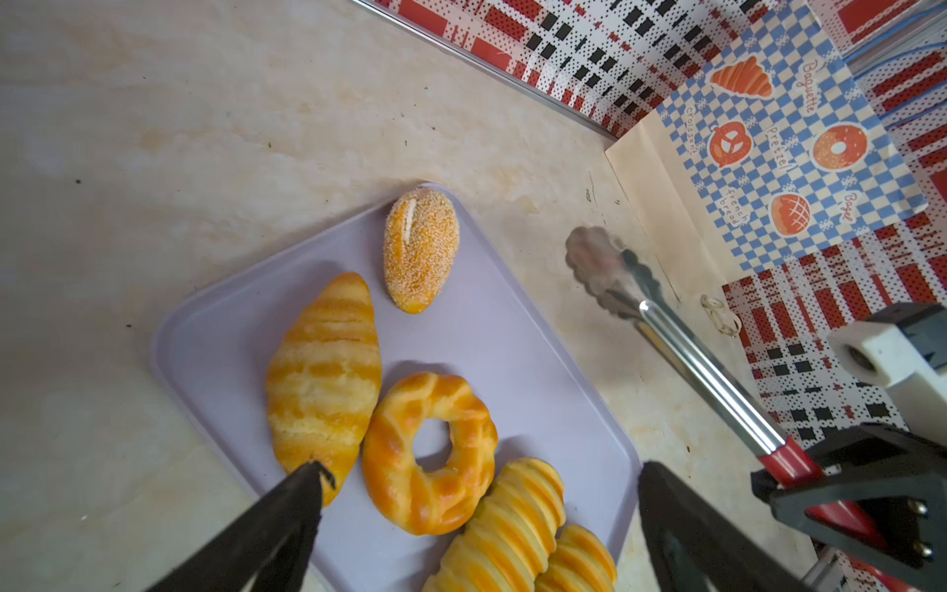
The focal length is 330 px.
remaining fingertip advance to the croissant near <323, 377>? Answer in centimetres.
Answer:
roughly 9.6 centimetres
If the hand keeps moving straight where it points, how far until the fingertips are level with the tray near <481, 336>? Answer in centimetres.
Answer:
roughly 21.1 centimetres
From the wrist camera view, is the croissant near <323, 377> on the gripper's left side?
Answer:
yes
What lateral offset do the fingertips have to make up to be aligned with the tray? Answer in centimetres.
Answer:
0.5 centimetres to the right
